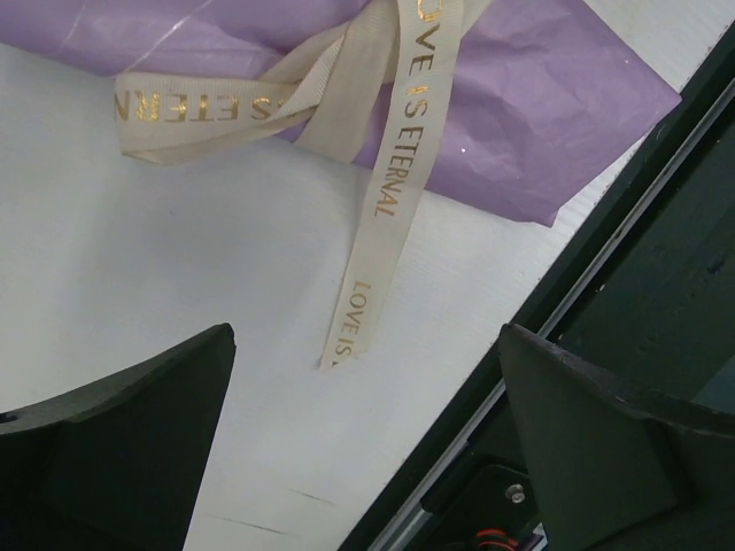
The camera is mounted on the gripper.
| pixel (605, 393) depth value (centimeters) | 9 |
| pixel (49, 324) vs pixel (448, 451) closest | pixel (49, 324) |
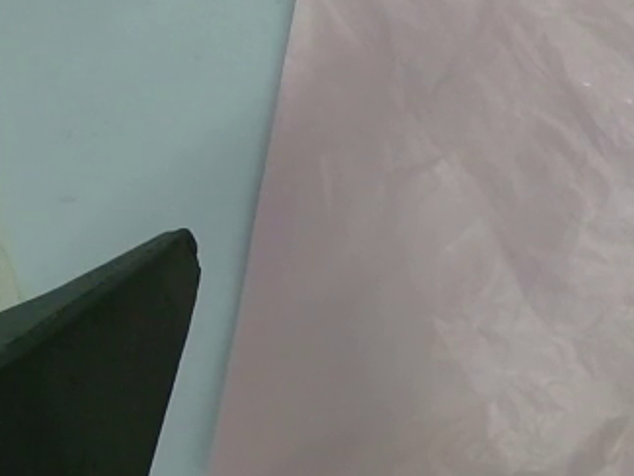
| pixel (475, 209) depth value (centimeters) | 34 |
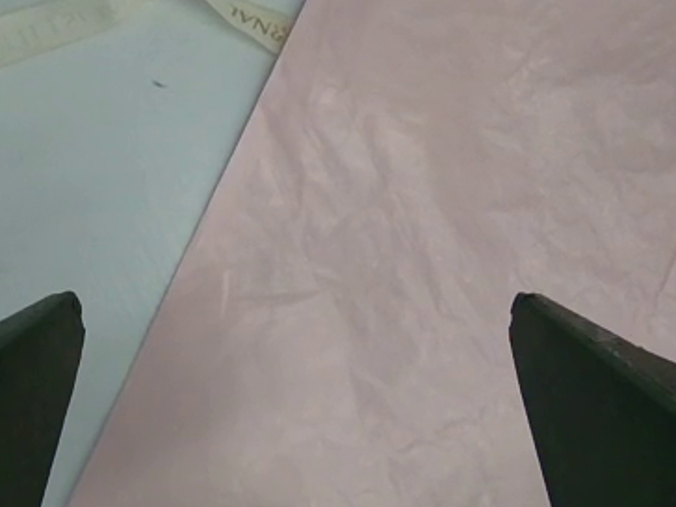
| pixel (558, 199) depth value (centimeters) | 43 |
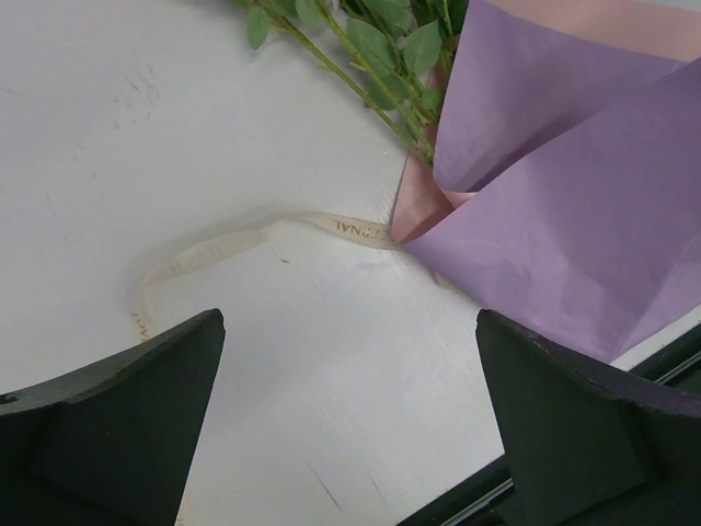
| pixel (114, 438) depth value (centimeters) | 8 |
